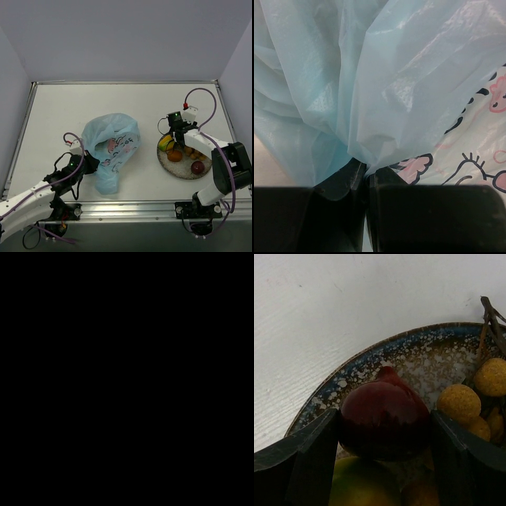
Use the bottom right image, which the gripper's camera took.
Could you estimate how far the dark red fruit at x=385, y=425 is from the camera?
12.4 cm
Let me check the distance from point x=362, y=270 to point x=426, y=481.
15.2 cm
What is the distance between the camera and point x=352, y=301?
18.9 cm
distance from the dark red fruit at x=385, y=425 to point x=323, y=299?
11.2 cm
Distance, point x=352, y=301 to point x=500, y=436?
13.5 cm
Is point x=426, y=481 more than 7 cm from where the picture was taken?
yes
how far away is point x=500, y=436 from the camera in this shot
15.2 cm
